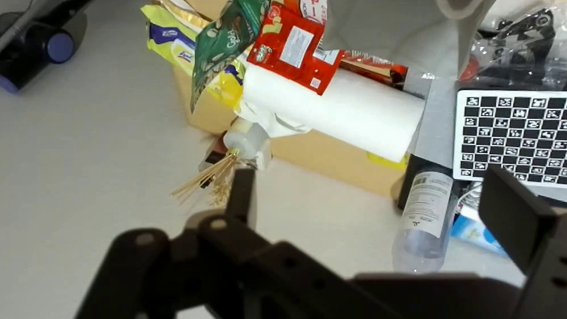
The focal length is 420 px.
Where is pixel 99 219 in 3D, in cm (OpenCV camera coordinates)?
(-38.4, 12.5, 88.3)

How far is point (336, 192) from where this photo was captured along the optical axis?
2.987ft

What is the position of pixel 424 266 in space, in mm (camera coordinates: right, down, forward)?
(237, 180, 699)

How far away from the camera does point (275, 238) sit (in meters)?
0.858

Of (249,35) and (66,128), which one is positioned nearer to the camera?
(249,35)

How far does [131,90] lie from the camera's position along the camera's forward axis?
43.45 inches

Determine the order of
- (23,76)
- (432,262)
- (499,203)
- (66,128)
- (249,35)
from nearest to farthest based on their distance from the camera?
(499,203) → (249,35) → (432,262) → (66,128) → (23,76)

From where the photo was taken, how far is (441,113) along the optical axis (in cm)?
64.1

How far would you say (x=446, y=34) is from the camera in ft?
1.071

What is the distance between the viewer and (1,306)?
2.605 ft

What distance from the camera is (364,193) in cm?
90.6

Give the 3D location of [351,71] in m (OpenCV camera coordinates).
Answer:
(0.110, -0.142, 0.663)

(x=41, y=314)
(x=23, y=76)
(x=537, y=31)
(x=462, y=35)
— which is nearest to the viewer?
(x=462, y=35)

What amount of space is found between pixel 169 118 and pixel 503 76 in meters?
0.761

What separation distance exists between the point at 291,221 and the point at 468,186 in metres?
0.356

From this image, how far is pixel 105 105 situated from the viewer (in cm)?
107.6

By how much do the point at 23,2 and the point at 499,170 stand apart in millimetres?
1429

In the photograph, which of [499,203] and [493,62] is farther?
[493,62]

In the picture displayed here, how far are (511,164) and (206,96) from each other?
1.960 feet

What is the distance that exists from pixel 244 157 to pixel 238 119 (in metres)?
0.079

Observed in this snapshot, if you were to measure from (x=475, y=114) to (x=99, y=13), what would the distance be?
1198 millimetres

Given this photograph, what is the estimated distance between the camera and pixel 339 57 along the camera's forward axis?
0.604m

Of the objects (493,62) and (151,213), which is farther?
(151,213)
